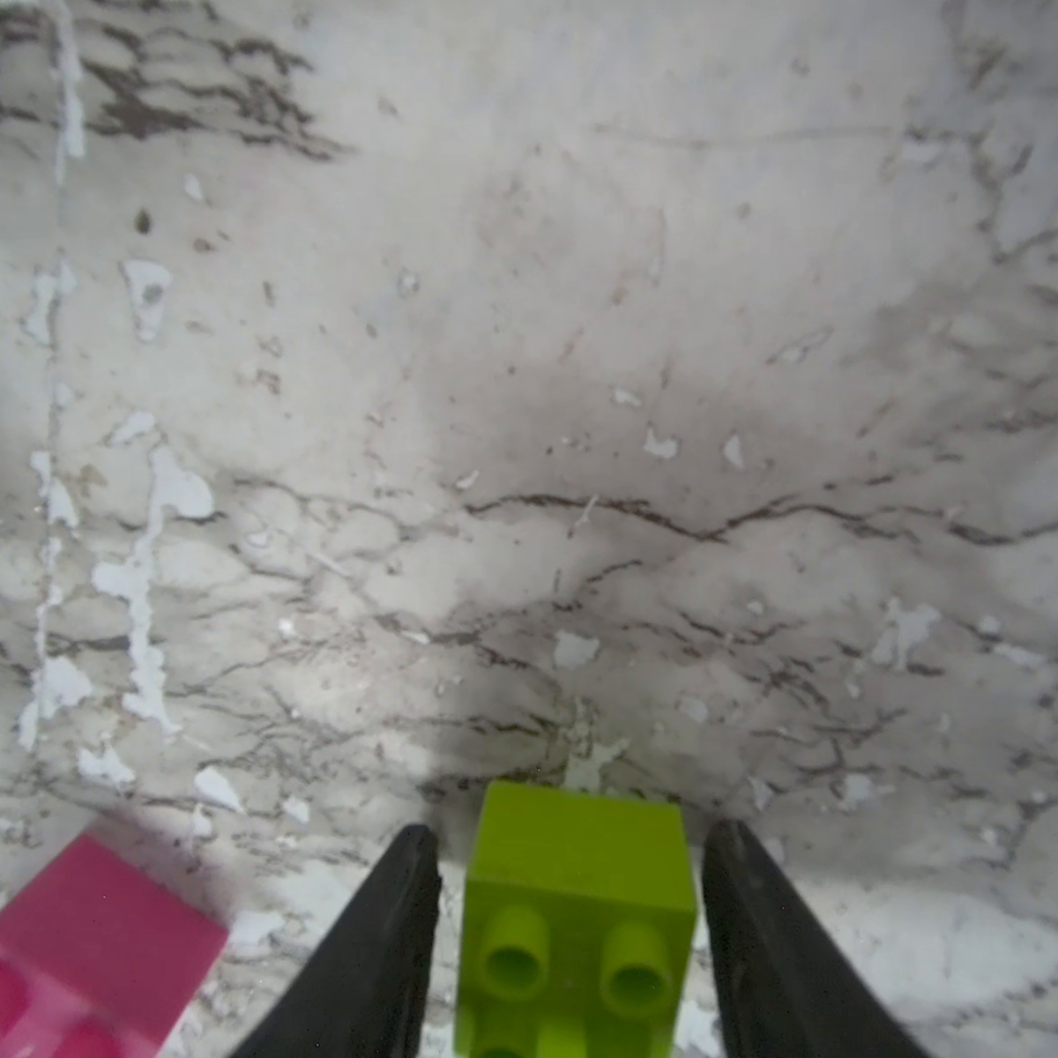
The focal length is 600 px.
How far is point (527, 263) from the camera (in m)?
0.077
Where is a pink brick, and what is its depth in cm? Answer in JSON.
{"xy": [79, 972], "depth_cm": 9.1}
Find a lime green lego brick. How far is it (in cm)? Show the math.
Location: (579, 883)
Edges: (463, 917), (691, 936)
Size in pixels = √((691 - 463)² + (936 - 917)²) = 229 px
True size ≈ 2.8 cm
Distance from the camera = focal length · true size / size in pixels = 600 · 2.8 / 229 = 7.3 cm
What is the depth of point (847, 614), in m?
0.087
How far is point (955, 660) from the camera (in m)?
0.087
